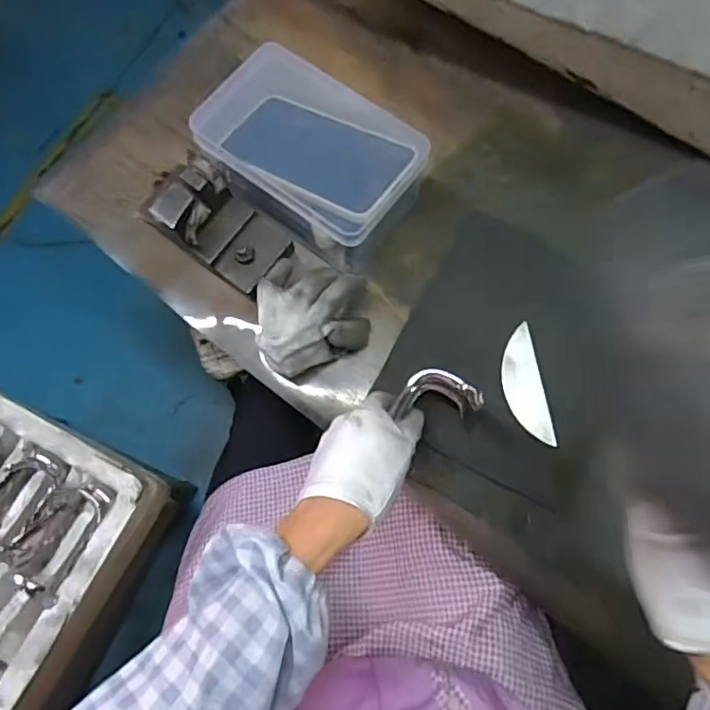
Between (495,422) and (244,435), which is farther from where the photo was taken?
(244,435)

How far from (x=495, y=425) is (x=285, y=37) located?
0.445 metres

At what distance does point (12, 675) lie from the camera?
1.722 feet

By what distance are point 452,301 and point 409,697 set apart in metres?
0.308

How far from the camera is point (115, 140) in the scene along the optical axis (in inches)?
21.35

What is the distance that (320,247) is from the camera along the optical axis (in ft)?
1.626

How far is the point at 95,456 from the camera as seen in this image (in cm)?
58.1

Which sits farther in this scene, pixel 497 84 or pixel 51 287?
pixel 51 287

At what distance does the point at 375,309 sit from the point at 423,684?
0.294m

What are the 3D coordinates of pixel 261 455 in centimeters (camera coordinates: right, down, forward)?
(-12.0, 12.8, 73.2)

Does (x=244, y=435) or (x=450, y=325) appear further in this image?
(x=244, y=435)

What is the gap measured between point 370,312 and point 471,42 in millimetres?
293

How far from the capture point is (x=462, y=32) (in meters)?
0.564

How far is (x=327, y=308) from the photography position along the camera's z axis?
0.440m

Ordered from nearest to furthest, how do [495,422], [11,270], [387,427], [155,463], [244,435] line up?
[387,427] < [495,422] < [244,435] < [155,463] < [11,270]

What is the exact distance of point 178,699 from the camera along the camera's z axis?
314mm

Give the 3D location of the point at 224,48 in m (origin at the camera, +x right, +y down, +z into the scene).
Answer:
(-0.133, -0.312, 0.584)

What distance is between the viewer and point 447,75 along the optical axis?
0.561 m

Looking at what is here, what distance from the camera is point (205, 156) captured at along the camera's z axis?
463 mm

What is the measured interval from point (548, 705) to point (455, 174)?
1.529ft

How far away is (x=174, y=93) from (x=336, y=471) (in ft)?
1.370

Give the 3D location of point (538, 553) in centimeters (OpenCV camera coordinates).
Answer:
(14.0, 15.2, 43.6)

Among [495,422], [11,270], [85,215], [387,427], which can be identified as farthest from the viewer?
[11,270]
